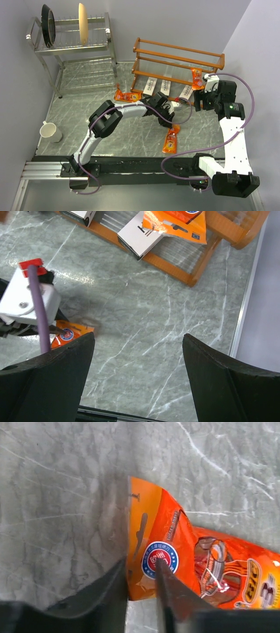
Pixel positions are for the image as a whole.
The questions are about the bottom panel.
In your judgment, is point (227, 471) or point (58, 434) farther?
point (227, 471)

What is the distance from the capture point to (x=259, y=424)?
22.6cm

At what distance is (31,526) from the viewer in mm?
153

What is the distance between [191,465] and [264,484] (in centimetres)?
8.1

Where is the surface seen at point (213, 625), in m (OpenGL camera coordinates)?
(0.013, -0.017, -0.040)

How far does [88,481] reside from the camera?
6.56 inches

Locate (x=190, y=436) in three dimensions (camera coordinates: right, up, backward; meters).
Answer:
(0.041, 0.074, -0.197)

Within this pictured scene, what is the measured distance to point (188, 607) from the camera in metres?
0.075

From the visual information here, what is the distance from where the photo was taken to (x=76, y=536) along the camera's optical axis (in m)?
0.162

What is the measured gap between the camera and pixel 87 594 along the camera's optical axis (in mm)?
89

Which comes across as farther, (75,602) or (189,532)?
(189,532)

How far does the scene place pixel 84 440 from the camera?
6.58 inches

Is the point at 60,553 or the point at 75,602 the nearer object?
the point at 75,602

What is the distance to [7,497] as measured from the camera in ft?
0.490

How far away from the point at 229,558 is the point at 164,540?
0.193 ft

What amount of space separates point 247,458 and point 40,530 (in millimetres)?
185

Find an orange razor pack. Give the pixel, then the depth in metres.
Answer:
[220,570], 0.170 metres

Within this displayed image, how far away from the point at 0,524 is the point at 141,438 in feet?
0.366
